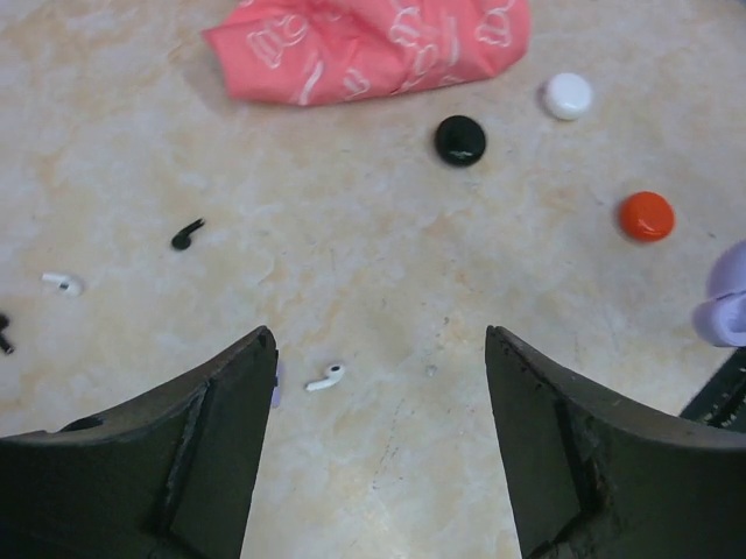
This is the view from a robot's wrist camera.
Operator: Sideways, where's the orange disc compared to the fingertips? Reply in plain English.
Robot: About 24.2 cm to the right.
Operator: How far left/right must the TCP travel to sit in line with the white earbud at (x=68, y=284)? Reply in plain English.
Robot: Approximately 23.7 cm to the left.
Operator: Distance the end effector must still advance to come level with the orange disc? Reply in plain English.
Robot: Around 23.5 cm forward.
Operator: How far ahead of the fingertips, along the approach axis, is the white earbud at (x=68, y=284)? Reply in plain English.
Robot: 13.2 cm in the pointing direction.
